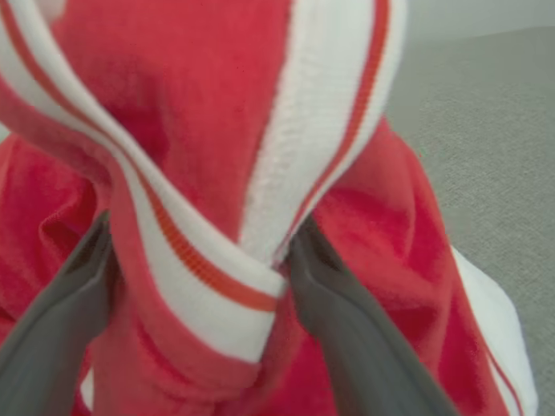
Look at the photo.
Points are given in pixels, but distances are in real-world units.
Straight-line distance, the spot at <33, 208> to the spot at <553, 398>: 8.0 inches.
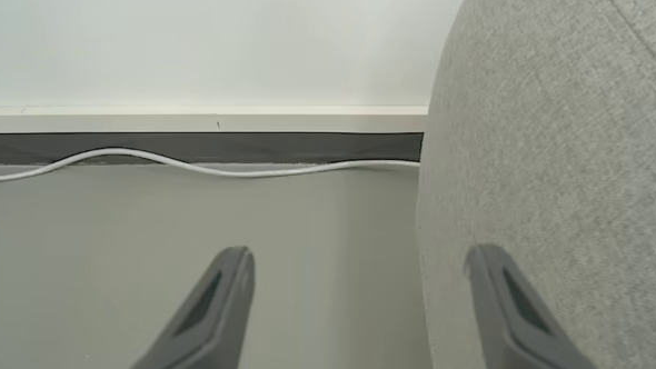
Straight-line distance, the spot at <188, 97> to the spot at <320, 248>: 7.6 inches.
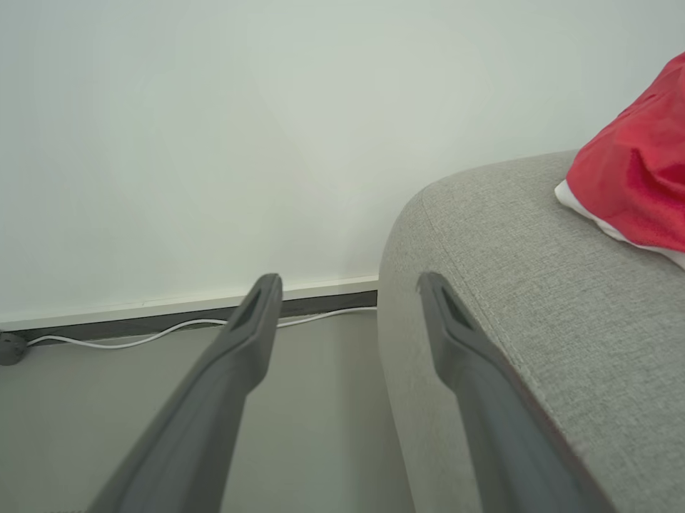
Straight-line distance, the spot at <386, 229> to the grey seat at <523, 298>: 14.0 inches.
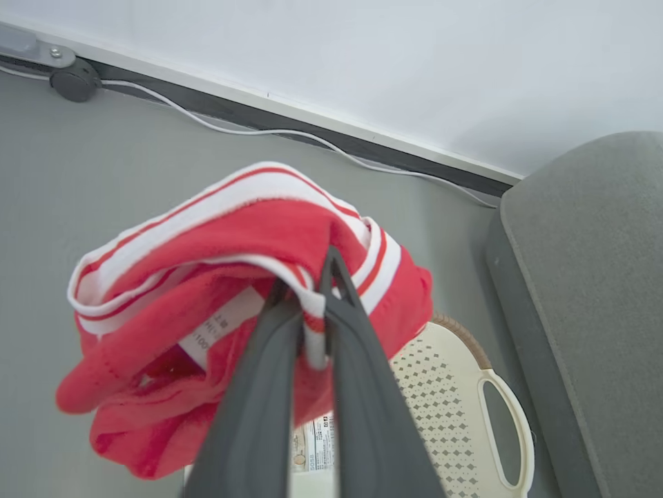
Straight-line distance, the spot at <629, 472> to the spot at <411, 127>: 19.9 inches.
